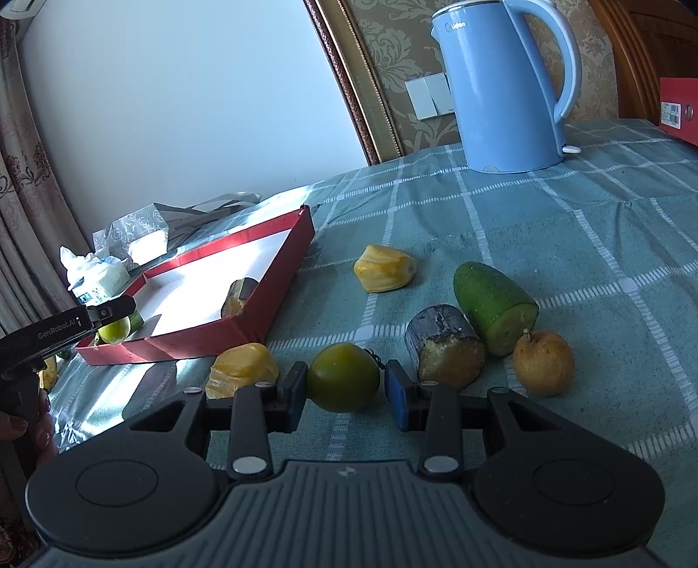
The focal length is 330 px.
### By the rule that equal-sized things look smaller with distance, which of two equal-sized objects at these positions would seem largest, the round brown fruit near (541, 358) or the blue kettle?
The round brown fruit

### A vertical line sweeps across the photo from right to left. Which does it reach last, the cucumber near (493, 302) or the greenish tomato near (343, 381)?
The greenish tomato

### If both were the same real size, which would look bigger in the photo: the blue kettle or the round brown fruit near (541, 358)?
The round brown fruit

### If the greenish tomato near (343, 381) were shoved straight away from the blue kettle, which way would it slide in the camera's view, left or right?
Left

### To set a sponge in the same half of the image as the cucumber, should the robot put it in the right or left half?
Right

